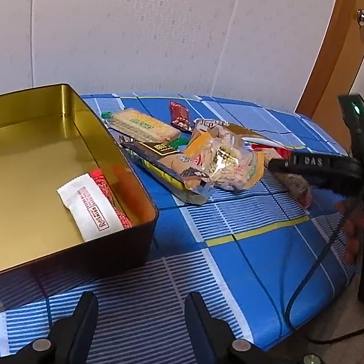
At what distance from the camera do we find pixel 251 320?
169 mm

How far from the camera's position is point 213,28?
18.26 inches

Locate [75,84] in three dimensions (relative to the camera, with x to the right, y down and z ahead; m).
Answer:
(-0.192, -0.197, 0.420)

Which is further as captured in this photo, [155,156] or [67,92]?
[67,92]

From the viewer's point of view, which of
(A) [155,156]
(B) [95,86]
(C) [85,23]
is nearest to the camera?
(A) [155,156]

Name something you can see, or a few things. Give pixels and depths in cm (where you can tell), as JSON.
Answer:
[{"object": "blue checked cloth", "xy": [227, 273], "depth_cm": 19.9}, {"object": "green cracker pack", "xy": [142, 126], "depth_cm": 31.0}, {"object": "red packet", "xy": [106, 189], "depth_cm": 21.5}, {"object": "clear bag", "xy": [227, 161]}, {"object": "white packet", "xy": [90, 209], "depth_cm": 19.0}]

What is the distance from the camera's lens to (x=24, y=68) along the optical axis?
345mm

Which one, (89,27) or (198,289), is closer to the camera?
(198,289)

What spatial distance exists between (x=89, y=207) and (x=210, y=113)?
332mm

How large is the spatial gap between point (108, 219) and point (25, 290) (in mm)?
84

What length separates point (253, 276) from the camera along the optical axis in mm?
203

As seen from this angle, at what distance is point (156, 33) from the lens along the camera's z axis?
425 mm

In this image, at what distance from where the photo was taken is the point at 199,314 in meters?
0.091

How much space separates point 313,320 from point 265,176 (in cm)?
19.9

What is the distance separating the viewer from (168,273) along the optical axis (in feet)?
0.604

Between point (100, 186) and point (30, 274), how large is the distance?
112 mm

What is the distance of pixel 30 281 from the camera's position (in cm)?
11.7

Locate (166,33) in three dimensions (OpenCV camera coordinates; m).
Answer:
(-0.018, -0.301, 0.434)
